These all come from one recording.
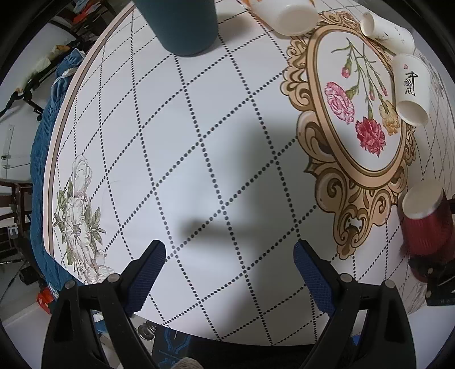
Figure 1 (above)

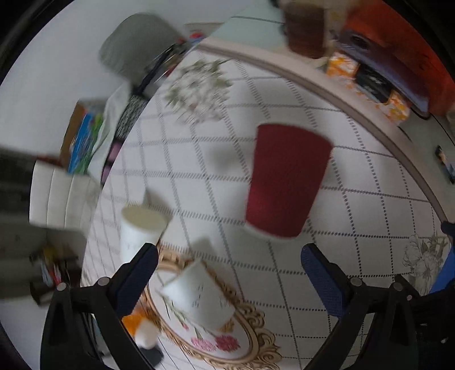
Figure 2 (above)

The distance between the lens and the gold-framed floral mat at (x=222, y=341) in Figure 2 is 22.9 cm.
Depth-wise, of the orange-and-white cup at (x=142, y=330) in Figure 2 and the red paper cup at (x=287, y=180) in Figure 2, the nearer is the red paper cup.
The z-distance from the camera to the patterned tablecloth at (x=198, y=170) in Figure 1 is 14.9 cm.
